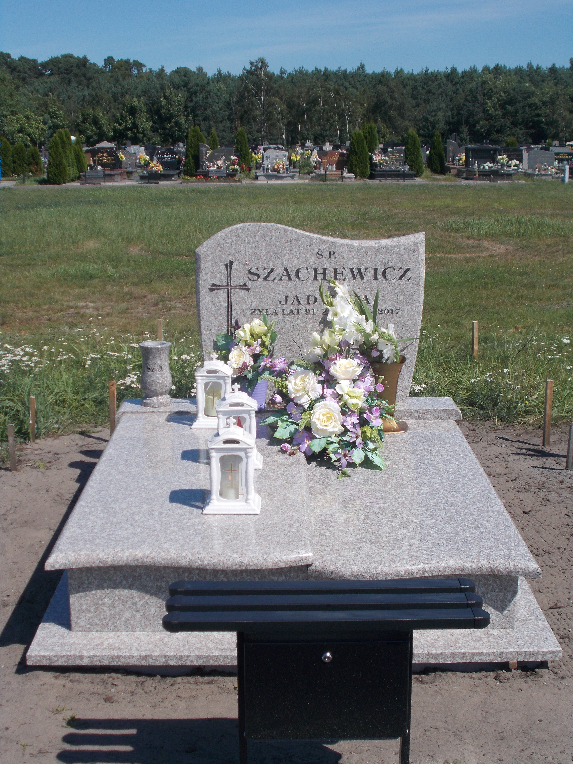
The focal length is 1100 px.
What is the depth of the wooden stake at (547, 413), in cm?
562.0
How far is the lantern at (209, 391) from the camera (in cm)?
476.0
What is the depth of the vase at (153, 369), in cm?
441.6
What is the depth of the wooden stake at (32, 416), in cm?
517.2
